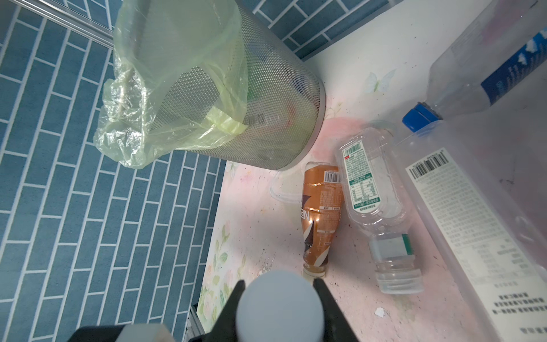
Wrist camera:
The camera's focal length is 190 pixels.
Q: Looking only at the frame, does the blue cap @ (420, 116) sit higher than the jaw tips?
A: Yes.
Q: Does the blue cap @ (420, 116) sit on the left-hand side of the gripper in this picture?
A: no
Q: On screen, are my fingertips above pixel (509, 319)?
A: Yes.
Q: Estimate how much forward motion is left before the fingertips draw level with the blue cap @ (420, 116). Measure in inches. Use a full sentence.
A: To be level with the blue cap @ (420, 116), the gripper must still advance 5.5 inches.
